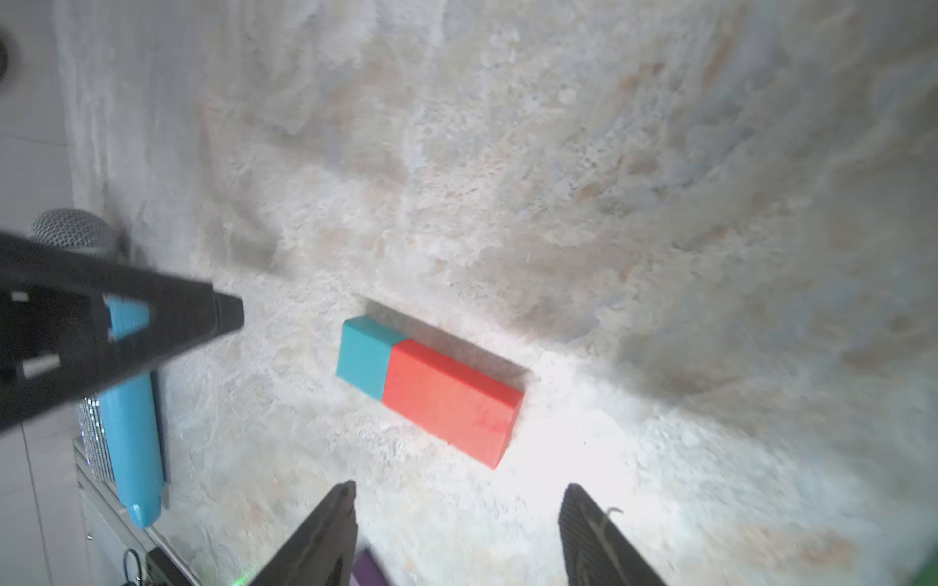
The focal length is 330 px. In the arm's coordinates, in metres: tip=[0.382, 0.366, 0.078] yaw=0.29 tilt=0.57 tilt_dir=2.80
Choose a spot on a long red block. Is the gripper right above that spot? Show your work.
Long red block: pixel (447, 397)
Spot straight below the gripper: (506, 429)
Error right in the image ≈ -0.026 m
Error up in the image ≈ 0.007 m
Image right, in the arm's axes = (cos(yaw), sin(yaw)) = (cos(0.29), sin(0.29)) = (0.958, 0.286)
Image up, in the arm's axes = (-sin(yaw), cos(yaw)) = (-0.286, 0.958)
Move = error right × image right + error up × image up = -0.026 × (0.958, 0.286) + 0.007 × (-0.286, 0.958) = (-0.027, -0.001) m
Goal = tip + move = (0.382, 0.366) + (-0.027, -0.001) = (0.355, 0.365) m
Length of the move = √((-0.027)² + (-0.001)²) = 0.027 m
Lined up (within 0.02 m)? 0.027 ≥ 0.02, so no
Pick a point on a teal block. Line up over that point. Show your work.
Teal block: pixel (369, 340)
Spot straight below the gripper: (506, 429)
Error right in the image ≈ -0.069 m
Error up in the image ≈ 0.027 m
Image right, in the arm's axes = (cos(yaw), sin(yaw)) = (cos(0.29), sin(0.29)) = (0.958, 0.286)
Image up, in the arm's axes = (-sin(yaw), cos(yaw)) = (-0.286, 0.958)
Move = error right × image right + error up × image up = -0.069 × (0.958, 0.286) + 0.027 × (-0.286, 0.958) = (-0.074, 0.006) m
Goal = tip + move = (0.382, 0.366) + (-0.074, 0.006) = (0.308, 0.372) m
Length of the move = √((-0.074)² + 0.006²) = 0.074 m
Lined up before the move (within 0.02 m)? 0.074 ≥ 0.02, so no
